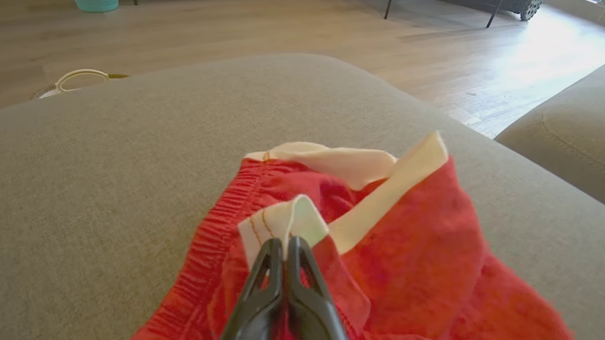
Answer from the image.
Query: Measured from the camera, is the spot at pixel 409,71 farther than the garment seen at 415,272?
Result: Yes
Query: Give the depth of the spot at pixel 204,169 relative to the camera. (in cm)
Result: 23 cm
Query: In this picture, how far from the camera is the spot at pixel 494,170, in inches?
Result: 11 in
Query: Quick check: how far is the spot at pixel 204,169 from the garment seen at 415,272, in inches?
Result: 6 in
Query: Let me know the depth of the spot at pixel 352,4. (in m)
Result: 2.03 m
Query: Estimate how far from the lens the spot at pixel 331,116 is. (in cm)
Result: 31 cm
